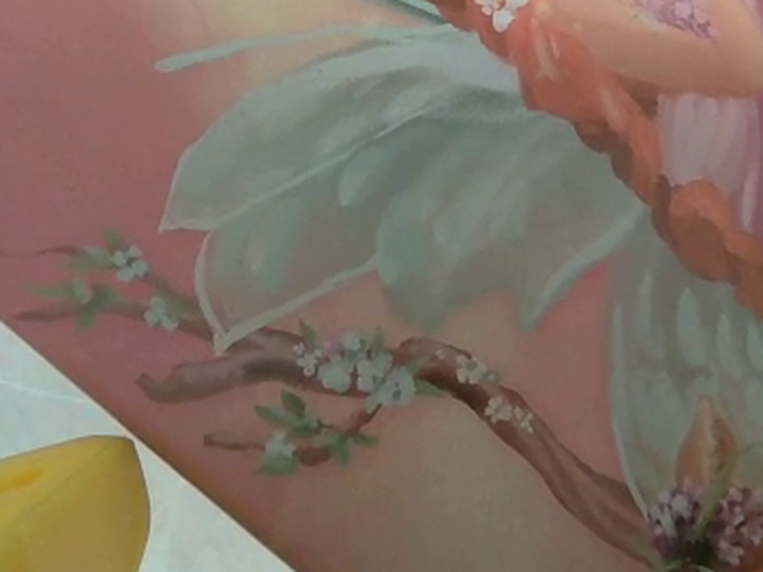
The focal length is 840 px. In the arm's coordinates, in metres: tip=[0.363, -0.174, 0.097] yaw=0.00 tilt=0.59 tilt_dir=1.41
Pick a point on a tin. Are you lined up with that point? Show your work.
Tin: at (453, 76)
Going straight down, the gripper lands at: (485, 472)
Offset right in the image: about -0.003 m
Offset up in the image: about 0.048 m
Image right, in the arm's axes = (cos(yaw), sin(yaw)) = (cos(0.00), sin(0.00)) = (1.000, 0.000)
Image up, in the arm's axes = (-sin(yaw), cos(yaw)) = (0.000, 1.000)
Move = offset right * image right + offset up * image up = -0.003 * (1.000, 0.000) + 0.048 * (0.000, 1.000) = (-0.003, 0.048) m
Goal = tip + move = (0.363, -0.174) + (-0.003, 0.048) = (0.360, -0.126) m
Distance to move = sqrt((-0.003)^2 + 0.048^2) = 0.048 m
Lined up (within 0.02 m)? 0.048 >= 0.02, so no
